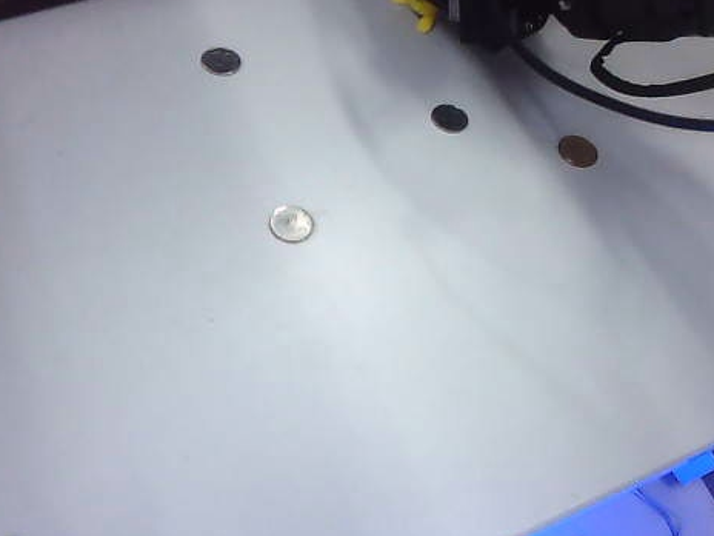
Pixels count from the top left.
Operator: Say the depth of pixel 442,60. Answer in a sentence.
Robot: Pixel 442,60 has a depth from the camera of 36.6 cm.
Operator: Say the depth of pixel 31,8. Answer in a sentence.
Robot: Pixel 31,8 has a depth from the camera of 33.4 cm.
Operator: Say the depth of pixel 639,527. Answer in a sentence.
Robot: Pixel 639,527 has a depth from the camera of 102.3 cm.
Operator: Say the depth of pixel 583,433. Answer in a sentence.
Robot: Pixel 583,433 has a depth from the camera of 26.3 cm.
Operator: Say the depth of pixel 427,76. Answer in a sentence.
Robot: Pixel 427,76 has a depth from the camera of 35.8 cm.
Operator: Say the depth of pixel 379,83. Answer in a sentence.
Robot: Pixel 379,83 has a depth from the camera of 34.9 cm.
